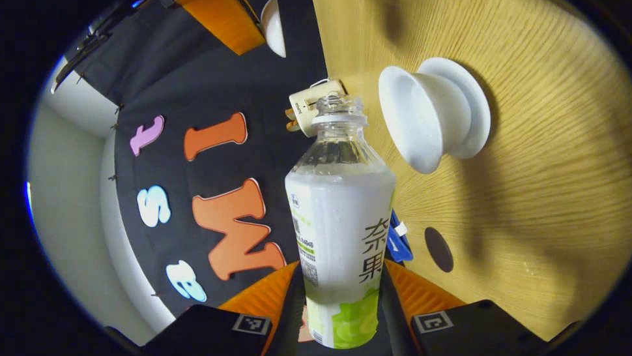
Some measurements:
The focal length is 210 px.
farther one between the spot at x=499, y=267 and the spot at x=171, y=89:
spot at x=171, y=89
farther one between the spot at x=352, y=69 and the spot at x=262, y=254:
spot at x=262, y=254
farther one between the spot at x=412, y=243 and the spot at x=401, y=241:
spot at x=401, y=241
